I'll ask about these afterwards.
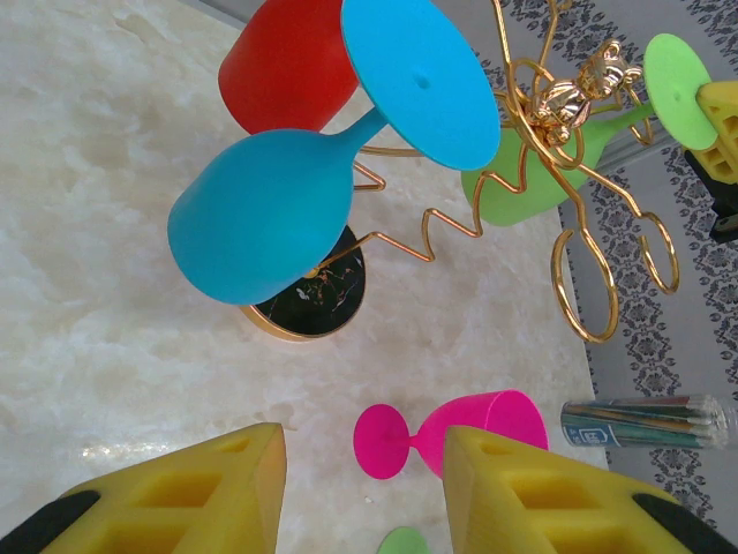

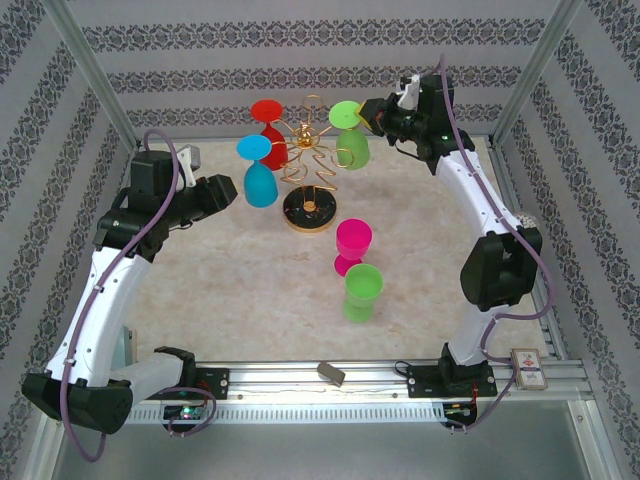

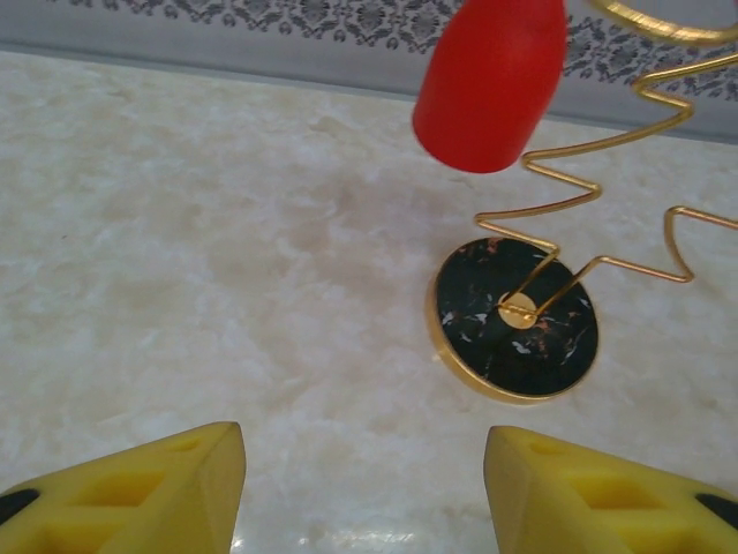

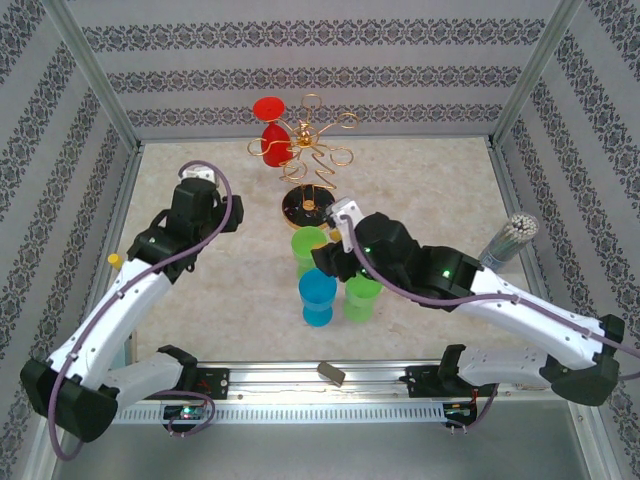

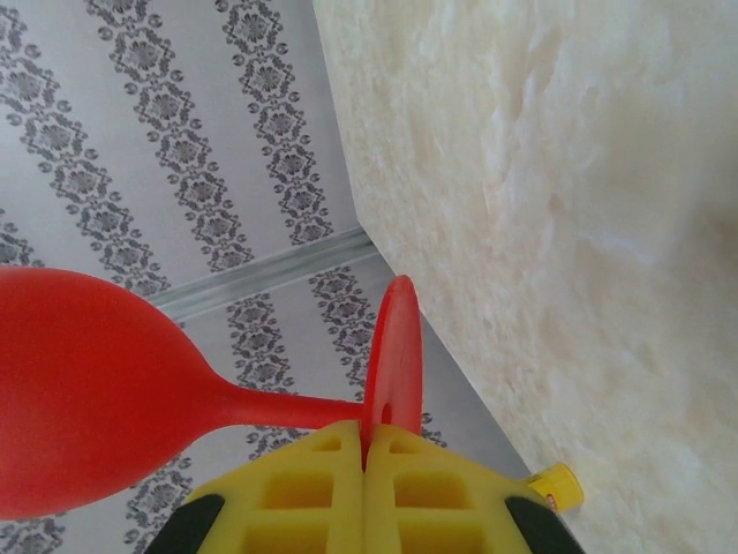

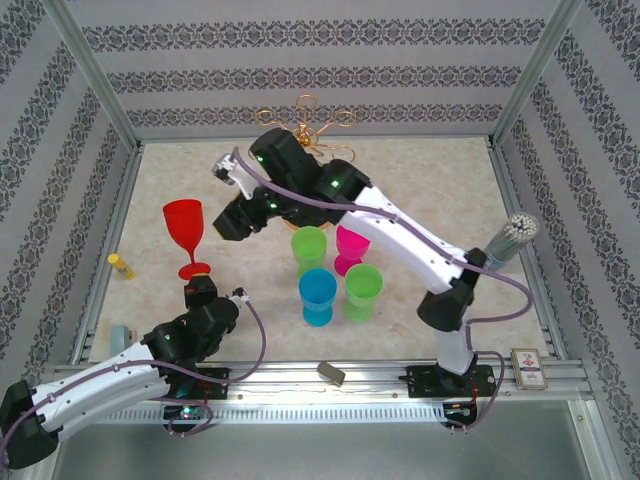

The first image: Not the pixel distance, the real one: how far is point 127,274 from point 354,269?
Between point 127,274 and point 354,269, the distance is 22.1 centimetres.
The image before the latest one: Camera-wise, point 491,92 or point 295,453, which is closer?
Of point 491,92 and point 295,453, the camera is closer to point 295,453.
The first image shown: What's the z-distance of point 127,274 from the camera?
The camera sees point 127,274 at a depth of 37.1 centimetres.
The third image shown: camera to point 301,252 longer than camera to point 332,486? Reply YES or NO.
YES
